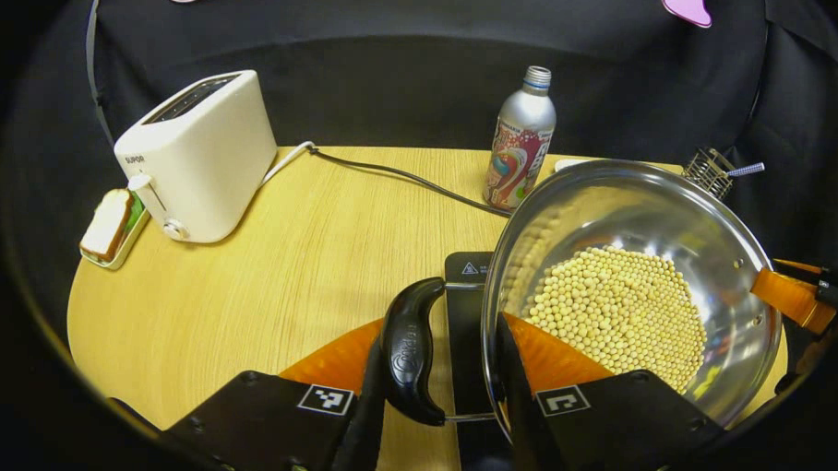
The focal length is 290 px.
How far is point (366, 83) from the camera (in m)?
0.459
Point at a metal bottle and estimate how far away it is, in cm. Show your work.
Location: (520, 139)
Opposite edges: (495, 130), (549, 147)
Span in pixels = √((549 − 495)² + (147 − 130)²) = 57 px
Physical span ≈ 5.7 cm
Depth = focal length × physical span ÷ span in pixels = 290 × 5.7 ÷ 57 = 29.0 cm
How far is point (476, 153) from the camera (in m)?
0.437
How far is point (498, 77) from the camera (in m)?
0.488
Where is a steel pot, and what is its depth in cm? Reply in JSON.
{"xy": [651, 217], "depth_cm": 21.3}
